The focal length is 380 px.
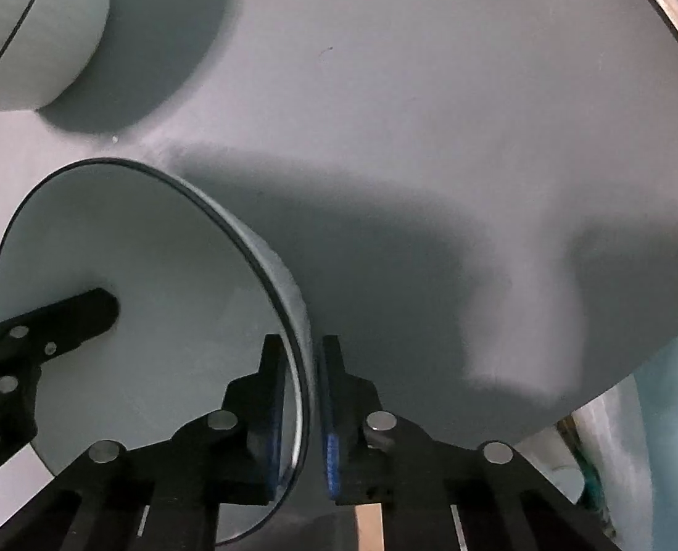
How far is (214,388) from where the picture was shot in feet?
0.43

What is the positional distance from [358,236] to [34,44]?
14.9 centimetres

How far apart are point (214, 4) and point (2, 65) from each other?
94 millimetres

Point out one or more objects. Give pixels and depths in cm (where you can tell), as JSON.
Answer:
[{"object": "white bowl", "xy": [166, 261]}, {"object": "round grey table", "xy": [437, 88], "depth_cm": 11.7}]

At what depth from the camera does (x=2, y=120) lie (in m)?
0.15

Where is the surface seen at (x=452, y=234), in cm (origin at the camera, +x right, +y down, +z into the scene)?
(3.7, -1.3, 12.0)

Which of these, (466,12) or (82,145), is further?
(82,145)

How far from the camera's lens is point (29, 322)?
92 mm

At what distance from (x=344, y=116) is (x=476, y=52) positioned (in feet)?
0.18

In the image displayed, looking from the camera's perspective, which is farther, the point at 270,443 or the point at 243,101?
the point at 243,101

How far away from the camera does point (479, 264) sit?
0.12 metres

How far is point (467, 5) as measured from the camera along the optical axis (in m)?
0.11

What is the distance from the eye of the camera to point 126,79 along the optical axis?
0.14 meters

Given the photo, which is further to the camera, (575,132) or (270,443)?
(575,132)

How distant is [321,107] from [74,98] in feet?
0.42

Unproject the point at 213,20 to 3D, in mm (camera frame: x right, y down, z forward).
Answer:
(-50, -107, 127)

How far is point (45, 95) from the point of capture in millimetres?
123

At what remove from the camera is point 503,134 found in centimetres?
11.5
